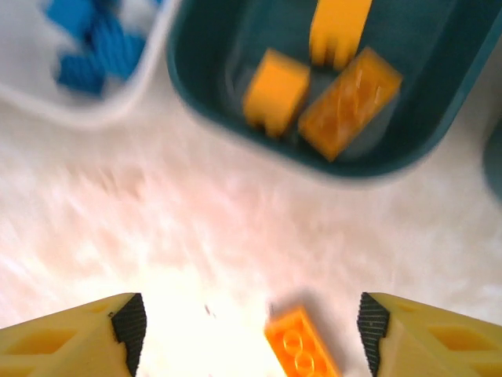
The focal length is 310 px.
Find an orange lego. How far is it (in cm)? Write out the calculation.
Pixel: (369, 84)
Opposite edges: (330, 85), (368, 121)
Size in pixels = √((368 − 330)² + (121 − 85)²) = 52 px
Physical size ≈ 3.5 cm
Distance from the camera = focal length × physical size ÷ size in pixels = 310 × 3.5 ÷ 52 = 20.9 cm
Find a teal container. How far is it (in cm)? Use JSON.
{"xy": [438, 42], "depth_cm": 21.1}
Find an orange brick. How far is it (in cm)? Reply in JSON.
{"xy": [278, 90], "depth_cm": 20.2}
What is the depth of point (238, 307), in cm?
24.4
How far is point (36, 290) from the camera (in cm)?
27.8
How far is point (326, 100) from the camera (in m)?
0.207
